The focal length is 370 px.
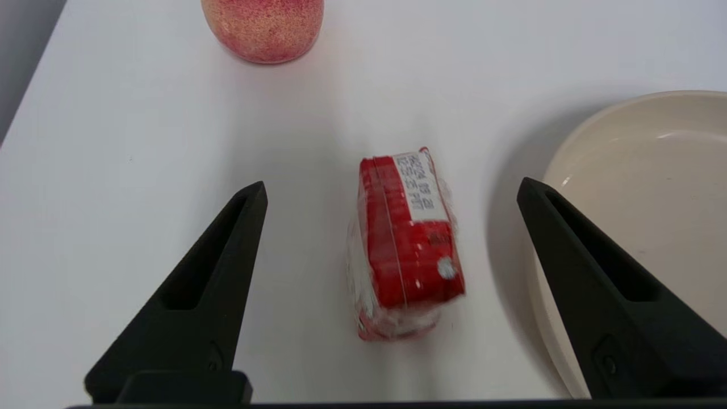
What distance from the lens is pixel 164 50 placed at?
10.23 inches

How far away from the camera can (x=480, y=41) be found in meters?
0.27

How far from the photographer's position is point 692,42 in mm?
272

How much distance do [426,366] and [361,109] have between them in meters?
0.16

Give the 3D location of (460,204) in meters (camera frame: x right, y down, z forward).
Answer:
(0.052, -0.003, 0.209)

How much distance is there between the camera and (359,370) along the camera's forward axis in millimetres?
169

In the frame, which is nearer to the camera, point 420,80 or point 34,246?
point 34,246

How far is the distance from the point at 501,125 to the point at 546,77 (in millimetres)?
58

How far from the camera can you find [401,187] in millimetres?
111

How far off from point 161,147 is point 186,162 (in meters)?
0.02

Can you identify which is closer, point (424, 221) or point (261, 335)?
point (424, 221)

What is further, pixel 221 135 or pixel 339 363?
pixel 221 135

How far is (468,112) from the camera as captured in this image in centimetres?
23.9

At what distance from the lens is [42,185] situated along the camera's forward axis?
0.688 feet

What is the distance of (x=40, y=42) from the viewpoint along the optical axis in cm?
28.4

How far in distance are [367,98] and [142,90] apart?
0.15m

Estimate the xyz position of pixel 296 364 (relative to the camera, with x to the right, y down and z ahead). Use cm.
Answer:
(-3.4, 7.2, 17.0)

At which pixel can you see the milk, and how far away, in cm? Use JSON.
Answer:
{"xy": [405, 243], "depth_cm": 10.3}
